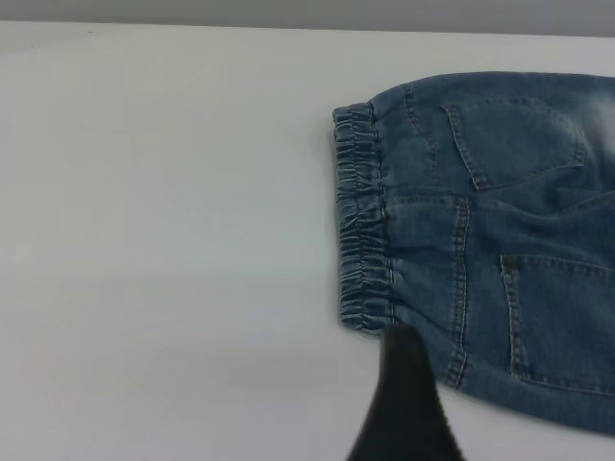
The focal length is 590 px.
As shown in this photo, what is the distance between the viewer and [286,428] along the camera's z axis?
448mm

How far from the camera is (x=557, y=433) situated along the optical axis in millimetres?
462

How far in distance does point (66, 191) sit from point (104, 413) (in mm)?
217

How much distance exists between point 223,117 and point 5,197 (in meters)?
0.22

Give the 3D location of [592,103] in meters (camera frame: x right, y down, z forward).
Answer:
(0.300, -0.146, 0.642)

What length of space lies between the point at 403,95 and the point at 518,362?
29.3cm

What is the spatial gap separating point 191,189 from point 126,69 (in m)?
0.19

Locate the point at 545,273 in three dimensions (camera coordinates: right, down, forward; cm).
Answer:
(20.0, 3.1, 51.4)

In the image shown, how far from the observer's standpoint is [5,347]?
463 millimetres

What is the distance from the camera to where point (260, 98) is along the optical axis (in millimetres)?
638

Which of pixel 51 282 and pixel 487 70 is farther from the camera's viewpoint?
pixel 487 70

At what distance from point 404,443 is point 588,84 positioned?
676 millimetres

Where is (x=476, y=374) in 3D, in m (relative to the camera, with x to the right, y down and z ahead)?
(0.128, 0.108, 0.467)

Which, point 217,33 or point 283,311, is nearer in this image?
point 283,311

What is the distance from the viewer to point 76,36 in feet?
2.23

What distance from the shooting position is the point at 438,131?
59.7 cm

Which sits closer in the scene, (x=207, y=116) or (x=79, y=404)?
(x=79, y=404)

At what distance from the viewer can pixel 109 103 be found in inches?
24.35

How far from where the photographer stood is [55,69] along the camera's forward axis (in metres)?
0.64

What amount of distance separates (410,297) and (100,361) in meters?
0.25

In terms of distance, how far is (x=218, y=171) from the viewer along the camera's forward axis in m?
0.57
